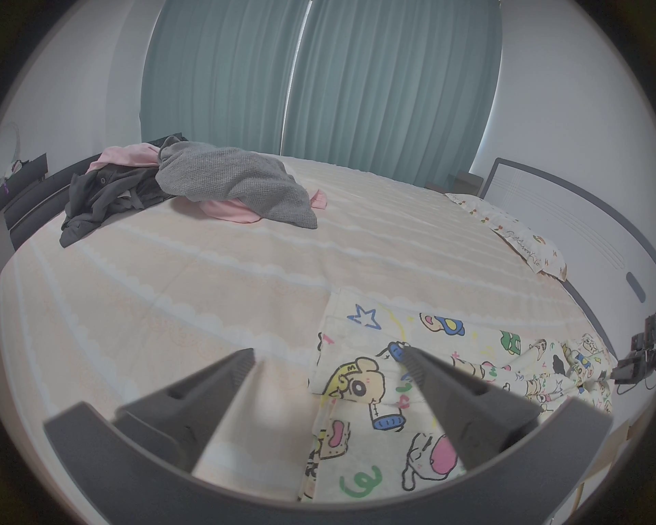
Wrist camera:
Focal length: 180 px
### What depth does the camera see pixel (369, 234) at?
The depth is 29.3 cm.

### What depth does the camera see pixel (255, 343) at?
The depth is 11.8 cm.

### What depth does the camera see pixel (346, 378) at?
The depth is 8.6 cm.

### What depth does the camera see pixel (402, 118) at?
The depth is 106.3 cm.

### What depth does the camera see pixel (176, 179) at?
The depth is 19.7 cm.

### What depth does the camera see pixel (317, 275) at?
The depth is 19.0 cm.

